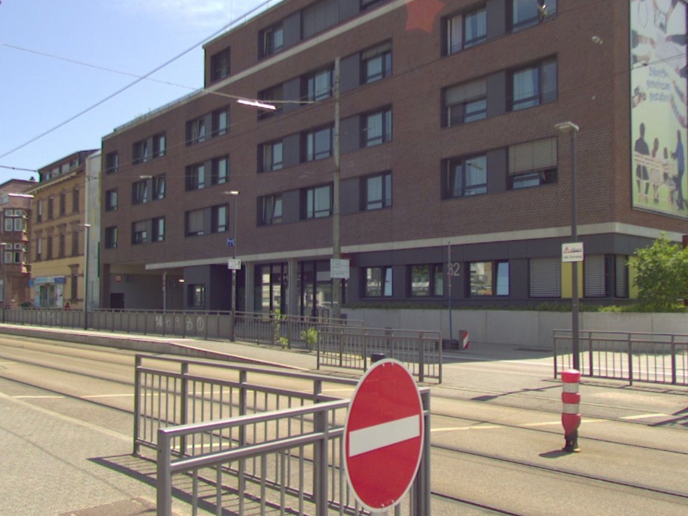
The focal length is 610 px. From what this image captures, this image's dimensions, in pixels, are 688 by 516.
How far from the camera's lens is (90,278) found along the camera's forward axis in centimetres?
5025

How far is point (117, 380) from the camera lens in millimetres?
11993

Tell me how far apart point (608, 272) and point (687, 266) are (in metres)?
2.34

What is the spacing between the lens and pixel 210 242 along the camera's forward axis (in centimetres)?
3734

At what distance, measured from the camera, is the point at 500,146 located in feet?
78.4

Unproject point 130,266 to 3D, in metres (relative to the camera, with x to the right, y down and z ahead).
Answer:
(-16.93, 0.68, 47.67)

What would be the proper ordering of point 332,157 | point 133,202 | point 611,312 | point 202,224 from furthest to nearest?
point 133,202 → point 202,224 → point 332,157 → point 611,312

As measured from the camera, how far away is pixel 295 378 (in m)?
12.8

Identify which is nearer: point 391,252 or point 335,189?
point 391,252

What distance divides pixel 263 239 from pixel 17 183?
44825 mm

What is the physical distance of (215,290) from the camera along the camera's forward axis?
124 ft

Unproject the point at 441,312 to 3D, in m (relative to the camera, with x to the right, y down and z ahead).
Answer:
(3.73, 2.05, 23.99)

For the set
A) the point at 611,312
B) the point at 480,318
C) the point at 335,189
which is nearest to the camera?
the point at 611,312

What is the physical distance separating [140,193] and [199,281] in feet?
35.4

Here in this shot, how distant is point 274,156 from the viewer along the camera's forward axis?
34.3 meters

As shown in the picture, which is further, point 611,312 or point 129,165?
point 129,165

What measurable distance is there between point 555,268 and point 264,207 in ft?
57.4

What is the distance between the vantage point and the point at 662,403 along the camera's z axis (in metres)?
9.57

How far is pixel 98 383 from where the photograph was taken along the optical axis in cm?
1167

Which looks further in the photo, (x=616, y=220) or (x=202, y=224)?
(x=202, y=224)

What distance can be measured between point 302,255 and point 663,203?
52.4 feet

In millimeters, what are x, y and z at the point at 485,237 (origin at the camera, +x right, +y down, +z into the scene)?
(5414, -731, 24067)

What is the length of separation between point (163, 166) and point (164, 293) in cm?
949
